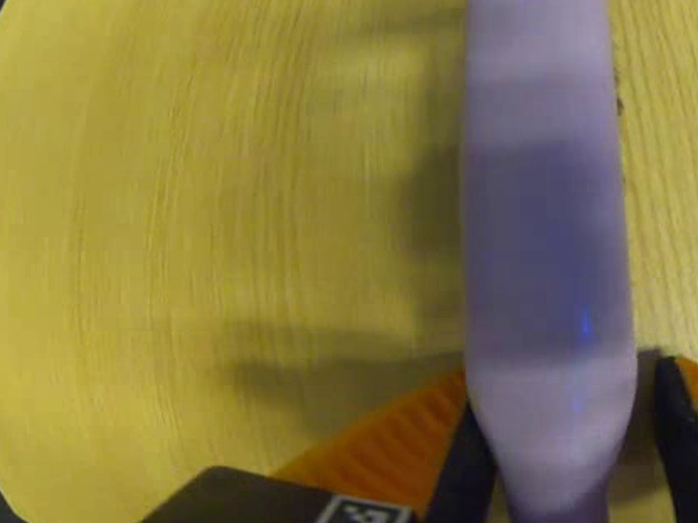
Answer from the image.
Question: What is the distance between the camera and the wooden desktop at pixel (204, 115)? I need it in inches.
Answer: 8.2 in.

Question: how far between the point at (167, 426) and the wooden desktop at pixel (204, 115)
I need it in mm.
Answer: 140 mm.

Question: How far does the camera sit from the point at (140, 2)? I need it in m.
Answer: 0.249 m.

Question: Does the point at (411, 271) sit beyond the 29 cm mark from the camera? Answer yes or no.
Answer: No.

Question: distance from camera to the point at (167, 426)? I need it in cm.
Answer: 20.3 cm.

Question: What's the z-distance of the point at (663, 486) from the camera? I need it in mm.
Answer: 128 mm.

